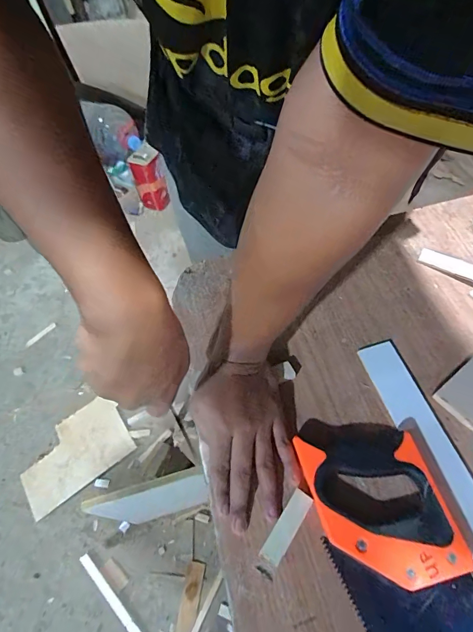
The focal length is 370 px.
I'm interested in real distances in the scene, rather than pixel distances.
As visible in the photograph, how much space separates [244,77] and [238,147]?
113mm

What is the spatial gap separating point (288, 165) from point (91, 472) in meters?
1.120

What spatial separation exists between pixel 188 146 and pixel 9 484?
3.755 ft

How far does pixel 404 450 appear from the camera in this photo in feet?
1.166

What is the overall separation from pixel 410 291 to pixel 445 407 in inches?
6.20

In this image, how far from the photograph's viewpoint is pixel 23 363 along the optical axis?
4.306 ft

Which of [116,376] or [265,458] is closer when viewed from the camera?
[116,376]

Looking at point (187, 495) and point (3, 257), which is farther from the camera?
point (3, 257)

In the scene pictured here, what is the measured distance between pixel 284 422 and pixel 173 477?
47.4 centimetres

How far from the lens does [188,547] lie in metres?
0.974

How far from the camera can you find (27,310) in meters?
1.421

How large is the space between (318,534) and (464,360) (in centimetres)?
25.1

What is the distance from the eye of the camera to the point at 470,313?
0.456 m

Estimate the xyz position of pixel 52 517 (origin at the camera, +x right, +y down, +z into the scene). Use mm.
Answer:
(-514, 565, 1034)

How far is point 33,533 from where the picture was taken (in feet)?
3.368

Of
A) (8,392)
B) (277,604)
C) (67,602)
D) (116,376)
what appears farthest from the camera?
(8,392)

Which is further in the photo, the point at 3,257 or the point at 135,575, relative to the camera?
the point at 3,257

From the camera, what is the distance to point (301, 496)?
355 millimetres

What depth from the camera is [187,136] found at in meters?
0.421

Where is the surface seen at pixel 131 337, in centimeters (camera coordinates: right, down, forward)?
(-6.9, 1.4, 24.4)

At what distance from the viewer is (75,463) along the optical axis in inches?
43.28

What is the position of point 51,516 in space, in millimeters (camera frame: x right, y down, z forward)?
(-520, 563, 1036)

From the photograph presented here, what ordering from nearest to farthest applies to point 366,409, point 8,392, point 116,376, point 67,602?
point 116,376, point 366,409, point 67,602, point 8,392
